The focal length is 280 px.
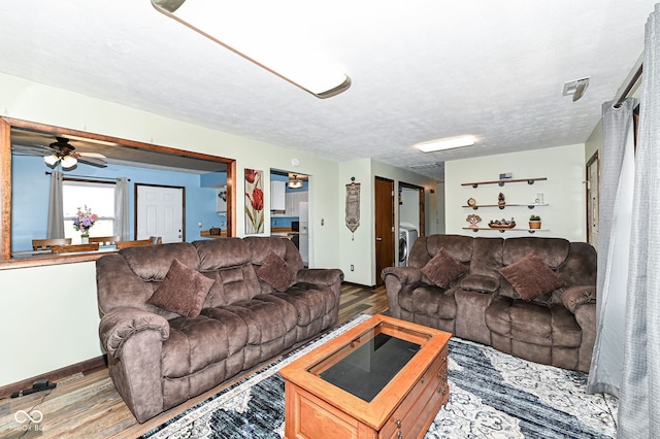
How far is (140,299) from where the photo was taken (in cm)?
229

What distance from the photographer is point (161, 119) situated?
3.05m

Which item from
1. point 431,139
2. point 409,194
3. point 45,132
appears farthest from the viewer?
point 409,194

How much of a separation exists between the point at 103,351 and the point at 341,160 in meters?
4.37

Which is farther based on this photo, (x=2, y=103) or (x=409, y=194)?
(x=409, y=194)

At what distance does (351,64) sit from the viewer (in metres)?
1.99

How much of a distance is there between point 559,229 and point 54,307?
6482mm

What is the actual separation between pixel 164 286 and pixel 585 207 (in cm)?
566

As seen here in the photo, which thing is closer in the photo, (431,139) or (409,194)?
(431,139)

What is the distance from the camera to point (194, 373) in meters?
2.00

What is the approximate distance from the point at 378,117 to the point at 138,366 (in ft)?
9.97

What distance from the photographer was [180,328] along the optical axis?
2133 mm

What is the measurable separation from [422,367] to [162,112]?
11.0 feet

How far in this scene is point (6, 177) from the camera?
86.6 inches

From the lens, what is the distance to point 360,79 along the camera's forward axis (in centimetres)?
223

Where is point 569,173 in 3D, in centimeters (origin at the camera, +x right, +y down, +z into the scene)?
(378, -72, 436)

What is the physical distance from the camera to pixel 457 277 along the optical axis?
338 centimetres

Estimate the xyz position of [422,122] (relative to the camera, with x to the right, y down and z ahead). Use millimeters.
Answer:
(1081, -1141, 3236)

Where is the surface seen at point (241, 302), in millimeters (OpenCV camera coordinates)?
(-893, 841, 2799)

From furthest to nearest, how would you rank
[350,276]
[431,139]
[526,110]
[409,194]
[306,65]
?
[409,194], [350,276], [431,139], [526,110], [306,65]

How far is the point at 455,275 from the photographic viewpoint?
132 inches

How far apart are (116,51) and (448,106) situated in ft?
9.16

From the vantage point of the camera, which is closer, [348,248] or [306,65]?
[306,65]
